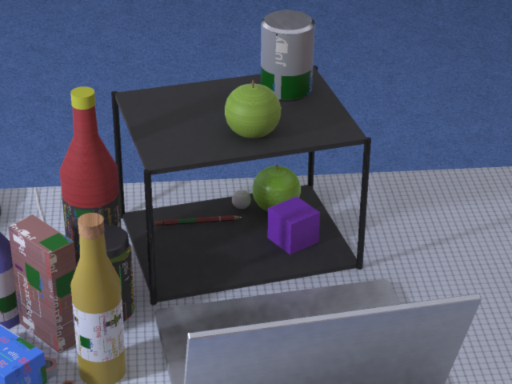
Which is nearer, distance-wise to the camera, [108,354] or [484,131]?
[108,354]

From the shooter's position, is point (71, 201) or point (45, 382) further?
point (71, 201)

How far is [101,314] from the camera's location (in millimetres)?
1476

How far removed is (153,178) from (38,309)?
6.097 ft

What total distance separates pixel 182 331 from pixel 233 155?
24.1cm

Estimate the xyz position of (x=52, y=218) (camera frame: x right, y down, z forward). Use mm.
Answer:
(-308, 39, 1856)

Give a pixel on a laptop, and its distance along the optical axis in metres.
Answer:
(318, 340), 1.367 metres

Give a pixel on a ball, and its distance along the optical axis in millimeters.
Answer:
(241, 199), 1848 millimeters

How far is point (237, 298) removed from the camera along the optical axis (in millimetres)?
1671

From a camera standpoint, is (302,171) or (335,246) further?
(302,171)

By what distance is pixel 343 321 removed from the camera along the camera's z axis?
134.4 centimetres

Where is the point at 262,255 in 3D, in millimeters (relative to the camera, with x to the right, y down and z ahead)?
(9, 91, 1765)

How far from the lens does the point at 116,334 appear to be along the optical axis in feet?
4.940

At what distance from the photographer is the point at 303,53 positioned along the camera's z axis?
1.689 m

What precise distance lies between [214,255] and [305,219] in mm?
140

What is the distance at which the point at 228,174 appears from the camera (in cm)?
344.9

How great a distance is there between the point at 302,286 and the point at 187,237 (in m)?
0.199

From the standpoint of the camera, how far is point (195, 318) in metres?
1.633

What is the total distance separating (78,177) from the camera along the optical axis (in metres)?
1.587
